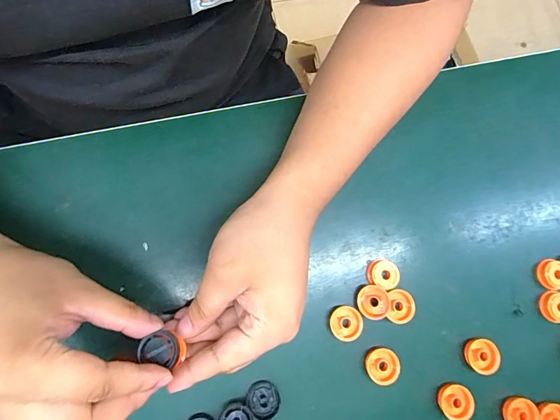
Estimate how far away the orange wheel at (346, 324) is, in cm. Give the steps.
Opposite edges: (346, 305), (346, 342)
Real span ~ 3.0 cm
Span in pixels = 342 - 305 = 37 px
Focal length ~ 380 px
Depth = focal length * real span / span in pixels = 380 * 3.0 / 37 = 30.8 cm
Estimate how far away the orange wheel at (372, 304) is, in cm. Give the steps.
Opposite edges: (372, 284), (372, 320)
Real span ~ 2.9 cm
Span in pixels = 320 - 284 = 36 px
Depth = focal length * real span / span in pixels = 380 * 2.9 / 36 = 30.6 cm
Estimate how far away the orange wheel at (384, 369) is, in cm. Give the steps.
Opposite edges: (382, 347), (382, 386)
Real span ~ 3.1 cm
Span in pixels = 386 - 347 = 39 px
Depth = focal length * real span / span in pixels = 380 * 3.1 / 39 = 30.2 cm
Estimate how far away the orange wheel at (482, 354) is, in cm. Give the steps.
Opposite edges: (463, 356), (501, 356)
Real span ~ 3.1 cm
Span in pixels = 501 - 463 = 38 px
Depth = focal length * real span / span in pixels = 380 * 3.1 / 38 = 31.0 cm
